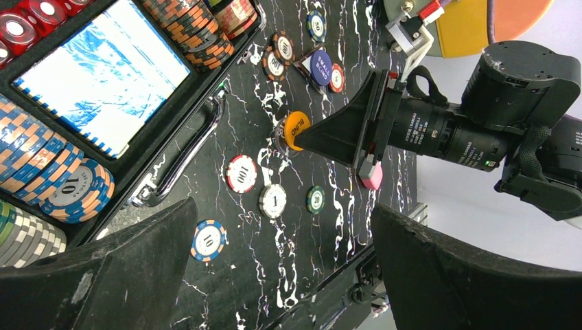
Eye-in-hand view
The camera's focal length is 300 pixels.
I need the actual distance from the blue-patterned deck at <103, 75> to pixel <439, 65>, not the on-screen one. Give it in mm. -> 745 mm
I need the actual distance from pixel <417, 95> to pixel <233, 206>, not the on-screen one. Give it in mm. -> 223 mm
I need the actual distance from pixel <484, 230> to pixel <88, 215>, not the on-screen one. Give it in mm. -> 833 mm
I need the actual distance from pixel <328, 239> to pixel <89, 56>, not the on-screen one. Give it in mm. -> 373 mm
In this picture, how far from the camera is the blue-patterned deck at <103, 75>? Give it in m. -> 0.189 m
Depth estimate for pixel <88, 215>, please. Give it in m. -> 0.174 m
